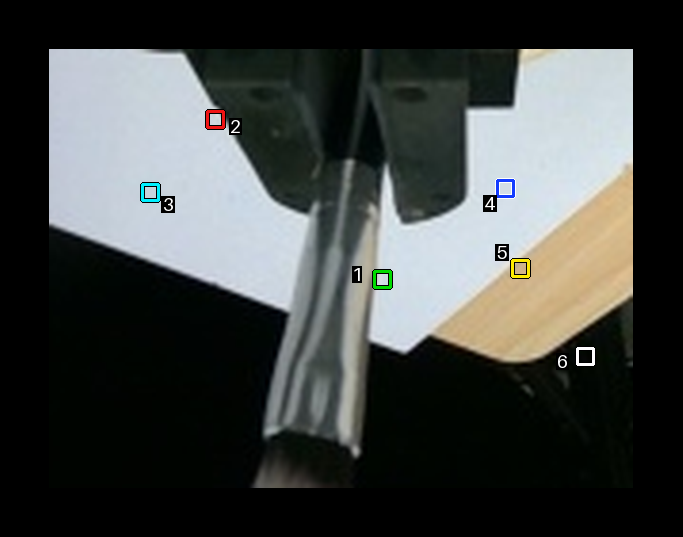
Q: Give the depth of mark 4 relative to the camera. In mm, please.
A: 399 mm
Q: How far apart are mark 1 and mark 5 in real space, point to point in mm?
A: 84 mm
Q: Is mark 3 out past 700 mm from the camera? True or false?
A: false
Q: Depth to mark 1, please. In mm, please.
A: 461 mm
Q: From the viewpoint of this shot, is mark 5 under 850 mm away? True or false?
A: true
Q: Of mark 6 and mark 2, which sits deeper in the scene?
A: mark 6
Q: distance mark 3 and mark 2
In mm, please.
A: 62 mm
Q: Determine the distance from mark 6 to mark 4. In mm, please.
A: 1125 mm
